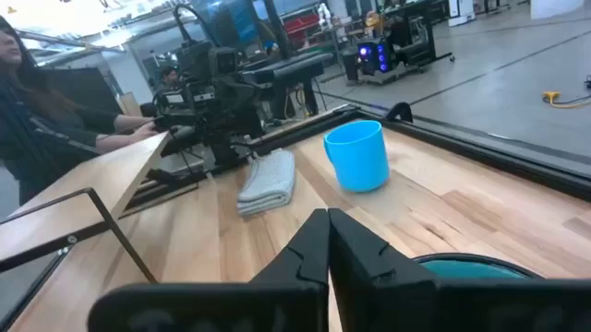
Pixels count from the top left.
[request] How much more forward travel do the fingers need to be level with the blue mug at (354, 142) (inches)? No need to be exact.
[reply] ~12in
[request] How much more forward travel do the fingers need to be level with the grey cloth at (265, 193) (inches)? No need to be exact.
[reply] ~14in
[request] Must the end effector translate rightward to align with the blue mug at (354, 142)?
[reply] Yes
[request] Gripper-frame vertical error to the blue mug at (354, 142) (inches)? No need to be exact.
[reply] 2in down
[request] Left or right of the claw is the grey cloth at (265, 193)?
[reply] Left
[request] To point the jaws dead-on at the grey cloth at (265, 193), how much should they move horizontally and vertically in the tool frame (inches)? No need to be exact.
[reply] 3in to the left / 6in down
